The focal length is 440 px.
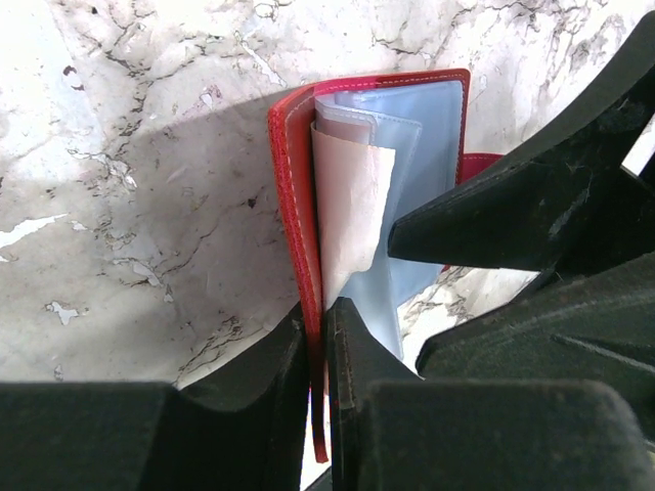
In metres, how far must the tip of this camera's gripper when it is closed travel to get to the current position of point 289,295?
0.03

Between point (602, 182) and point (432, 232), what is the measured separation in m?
0.07

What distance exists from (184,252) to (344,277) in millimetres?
53

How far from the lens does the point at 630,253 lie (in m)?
0.15

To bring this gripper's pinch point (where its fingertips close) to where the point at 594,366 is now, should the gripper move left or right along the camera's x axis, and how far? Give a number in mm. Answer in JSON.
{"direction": "right", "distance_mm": 73}

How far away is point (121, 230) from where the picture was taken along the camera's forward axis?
5.15 inches

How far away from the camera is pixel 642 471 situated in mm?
29

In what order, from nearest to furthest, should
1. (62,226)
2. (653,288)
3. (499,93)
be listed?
(653,288) < (62,226) < (499,93)

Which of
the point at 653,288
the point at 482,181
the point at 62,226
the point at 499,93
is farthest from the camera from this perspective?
the point at 499,93

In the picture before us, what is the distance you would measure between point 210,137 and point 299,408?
8.7 centimetres

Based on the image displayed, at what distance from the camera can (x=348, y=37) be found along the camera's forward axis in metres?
0.16

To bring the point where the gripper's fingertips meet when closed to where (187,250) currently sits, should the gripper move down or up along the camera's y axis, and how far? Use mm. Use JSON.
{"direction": "up", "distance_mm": 19}

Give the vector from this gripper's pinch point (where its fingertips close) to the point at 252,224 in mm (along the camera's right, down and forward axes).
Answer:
(-25, -28, 10)

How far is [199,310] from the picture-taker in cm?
15.5

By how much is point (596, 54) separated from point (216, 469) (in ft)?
1.17

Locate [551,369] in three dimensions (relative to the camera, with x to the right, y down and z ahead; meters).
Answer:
(0.060, 0.034, 0.117)

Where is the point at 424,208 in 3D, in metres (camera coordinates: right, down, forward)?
(0.036, -0.014, 0.163)

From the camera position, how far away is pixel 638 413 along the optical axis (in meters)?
0.12

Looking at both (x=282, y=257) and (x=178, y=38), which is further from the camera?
(x=282, y=257)

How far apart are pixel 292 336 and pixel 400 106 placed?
4.27 inches

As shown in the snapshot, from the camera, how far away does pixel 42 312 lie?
12.4 cm

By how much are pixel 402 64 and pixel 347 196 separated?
9.1 centimetres

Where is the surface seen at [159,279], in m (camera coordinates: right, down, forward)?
(-0.053, 0.011, 0.143)

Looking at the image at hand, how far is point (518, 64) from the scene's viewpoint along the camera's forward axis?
0.789ft

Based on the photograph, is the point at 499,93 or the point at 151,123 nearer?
the point at 151,123

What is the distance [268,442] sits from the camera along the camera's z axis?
6.1 centimetres

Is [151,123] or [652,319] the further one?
[151,123]
